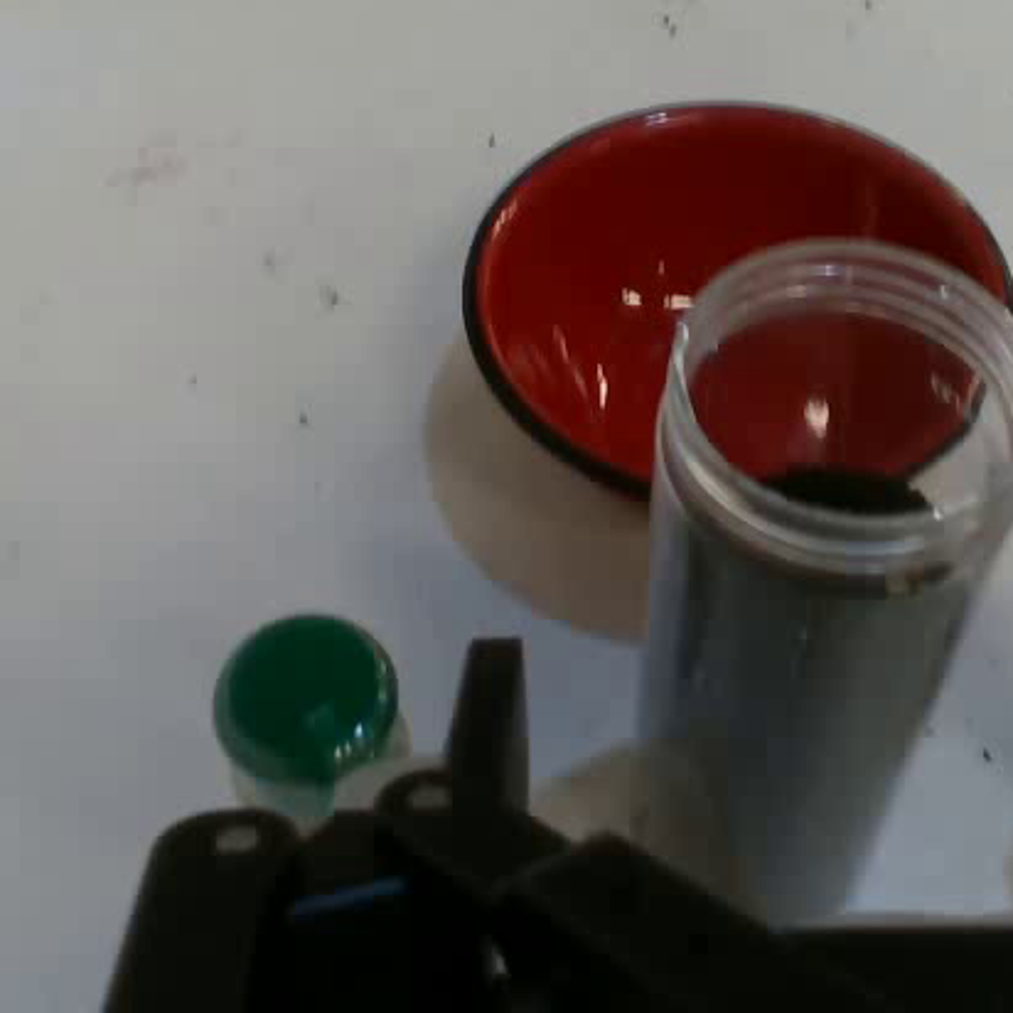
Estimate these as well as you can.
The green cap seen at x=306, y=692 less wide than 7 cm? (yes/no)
Yes
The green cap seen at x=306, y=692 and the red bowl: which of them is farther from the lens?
red bowl
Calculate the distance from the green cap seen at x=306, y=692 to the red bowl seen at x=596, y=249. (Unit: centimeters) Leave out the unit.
21.5
